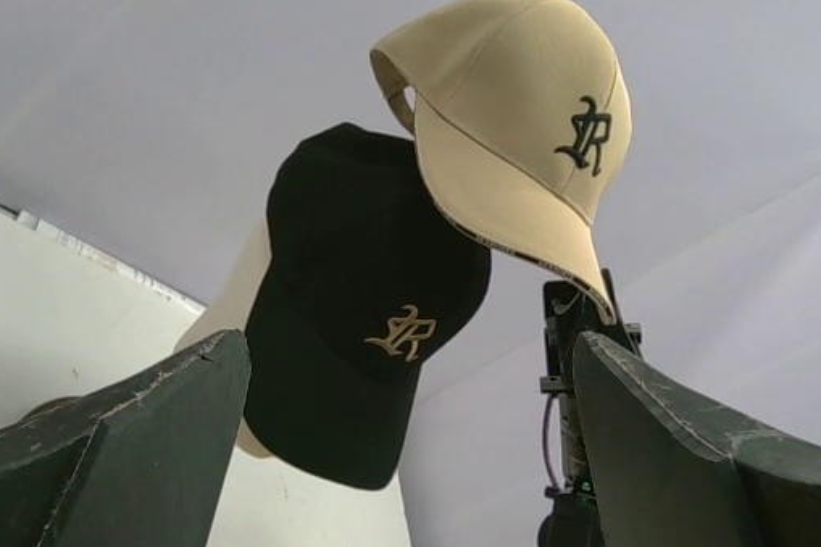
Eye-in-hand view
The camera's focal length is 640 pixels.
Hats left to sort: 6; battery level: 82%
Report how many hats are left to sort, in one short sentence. There are 6 hats left to sort.
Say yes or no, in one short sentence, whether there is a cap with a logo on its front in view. Yes, there is a cap with a logo on its front.
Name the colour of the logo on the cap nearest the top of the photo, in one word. Black
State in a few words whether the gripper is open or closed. The gripper is open.
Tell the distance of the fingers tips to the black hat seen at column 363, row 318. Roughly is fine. Around 28 centimeters.
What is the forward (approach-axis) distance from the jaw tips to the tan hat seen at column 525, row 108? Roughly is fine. Around 24 centimeters.
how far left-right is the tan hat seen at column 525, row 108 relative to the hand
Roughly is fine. Right: 6 centimeters.
